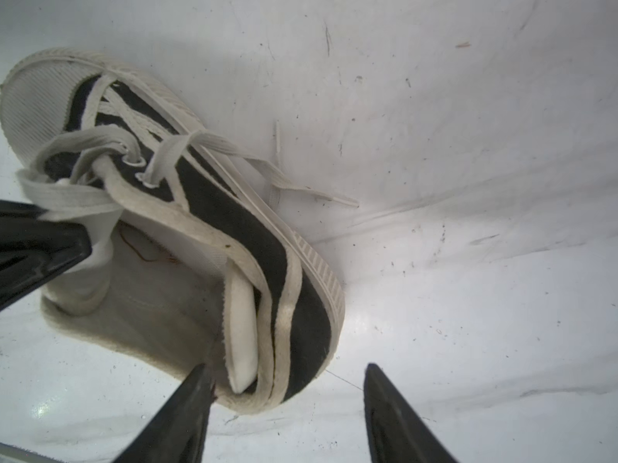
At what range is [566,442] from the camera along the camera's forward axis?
194 millimetres

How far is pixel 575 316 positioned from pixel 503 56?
15.3 cm

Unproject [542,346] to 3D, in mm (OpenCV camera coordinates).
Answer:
(149, 69, 182)

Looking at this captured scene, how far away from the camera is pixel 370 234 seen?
0.573 feet

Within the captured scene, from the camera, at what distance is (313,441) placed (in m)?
0.209

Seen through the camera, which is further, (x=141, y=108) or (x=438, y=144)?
(x=438, y=144)

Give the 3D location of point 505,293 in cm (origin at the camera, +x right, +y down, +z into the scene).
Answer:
(12.4, 3.7, 17.7)

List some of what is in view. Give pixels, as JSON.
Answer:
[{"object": "white insole", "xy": [243, 336]}]

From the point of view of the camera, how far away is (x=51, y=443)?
0.231m

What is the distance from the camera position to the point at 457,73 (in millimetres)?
156

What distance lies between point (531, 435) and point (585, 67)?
8.57 inches

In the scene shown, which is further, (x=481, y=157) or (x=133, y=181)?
(x=481, y=157)

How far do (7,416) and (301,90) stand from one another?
392 millimetres

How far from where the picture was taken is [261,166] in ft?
0.555

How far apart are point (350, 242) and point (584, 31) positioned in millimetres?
159

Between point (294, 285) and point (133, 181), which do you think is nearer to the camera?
point (133, 181)

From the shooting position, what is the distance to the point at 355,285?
182mm

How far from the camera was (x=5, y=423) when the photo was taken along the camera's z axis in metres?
0.232
